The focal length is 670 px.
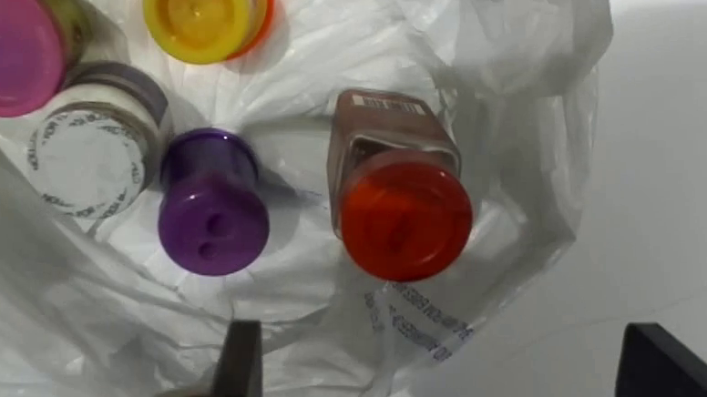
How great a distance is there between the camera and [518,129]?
0.272m

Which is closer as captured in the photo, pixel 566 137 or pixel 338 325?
pixel 566 137

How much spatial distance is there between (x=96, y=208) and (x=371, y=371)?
0.398 ft

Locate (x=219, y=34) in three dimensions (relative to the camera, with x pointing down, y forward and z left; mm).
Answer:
(-59, 244, 49)

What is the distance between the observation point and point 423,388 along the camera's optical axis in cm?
38.3

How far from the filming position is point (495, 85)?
0.280 m

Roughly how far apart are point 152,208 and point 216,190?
0.226ft

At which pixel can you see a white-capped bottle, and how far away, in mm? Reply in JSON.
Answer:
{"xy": [89, 163], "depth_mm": 227}

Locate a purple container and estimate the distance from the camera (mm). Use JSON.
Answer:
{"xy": [214, 226], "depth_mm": 266}

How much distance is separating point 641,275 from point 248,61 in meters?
0.231

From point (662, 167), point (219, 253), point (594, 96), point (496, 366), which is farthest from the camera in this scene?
point (496, 366)

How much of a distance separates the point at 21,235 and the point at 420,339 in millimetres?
182

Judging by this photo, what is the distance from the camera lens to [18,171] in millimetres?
294

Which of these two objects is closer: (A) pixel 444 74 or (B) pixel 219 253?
(B) pixel 219 253

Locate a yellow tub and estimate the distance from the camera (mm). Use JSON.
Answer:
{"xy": [201, 4], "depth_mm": 240}

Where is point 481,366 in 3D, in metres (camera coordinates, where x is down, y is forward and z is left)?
(0.096, 0.378, -0.073)

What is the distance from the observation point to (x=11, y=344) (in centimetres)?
26.0

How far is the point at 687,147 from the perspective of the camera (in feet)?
1.093

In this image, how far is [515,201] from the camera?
11.11 inches

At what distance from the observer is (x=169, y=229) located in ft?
0.858

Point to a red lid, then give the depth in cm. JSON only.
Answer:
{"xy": [406, 214], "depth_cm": 21.0}
